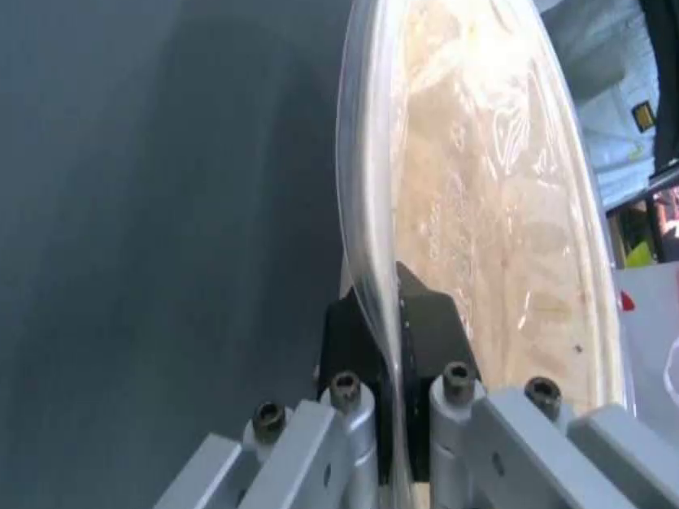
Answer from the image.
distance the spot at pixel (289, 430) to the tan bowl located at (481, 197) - 14.1 cm
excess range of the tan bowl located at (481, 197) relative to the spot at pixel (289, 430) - 10.4 cm
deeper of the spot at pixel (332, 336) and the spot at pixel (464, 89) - the spot at pixel (464, 89)
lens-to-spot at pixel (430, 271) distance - 18.8 cm
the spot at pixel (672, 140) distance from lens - 83.2 cm
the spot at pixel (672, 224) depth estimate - 149.1 cm
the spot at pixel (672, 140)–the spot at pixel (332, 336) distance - 103.4 cm
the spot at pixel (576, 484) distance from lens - 6.6 cm
